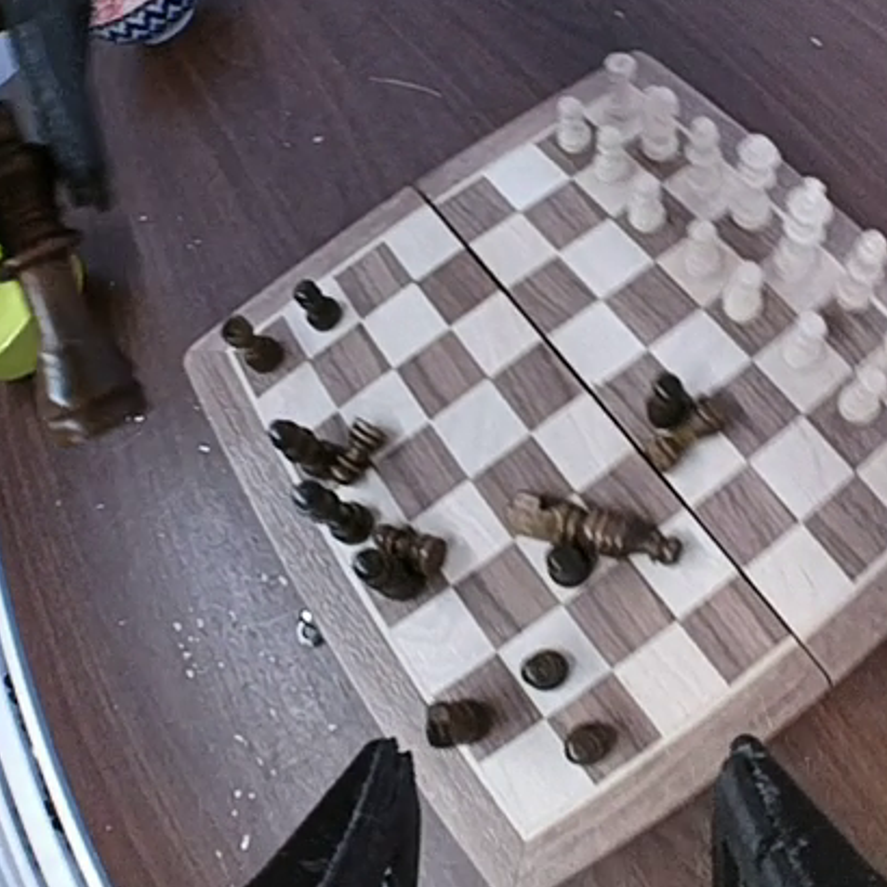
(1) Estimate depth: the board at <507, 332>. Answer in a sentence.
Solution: The distance from the camera to the board is 12.2 in.
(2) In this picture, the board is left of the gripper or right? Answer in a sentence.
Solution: Relative to my fingers, the board is on my left.
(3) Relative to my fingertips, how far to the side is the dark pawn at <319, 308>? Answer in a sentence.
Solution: The side offset from the fingertips to the dark pawn at <319, 308> works out to 4.1 in left.
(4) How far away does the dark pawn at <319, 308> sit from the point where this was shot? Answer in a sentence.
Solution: The dark pawn at <319, 308> is at a depth of 12.2 in.
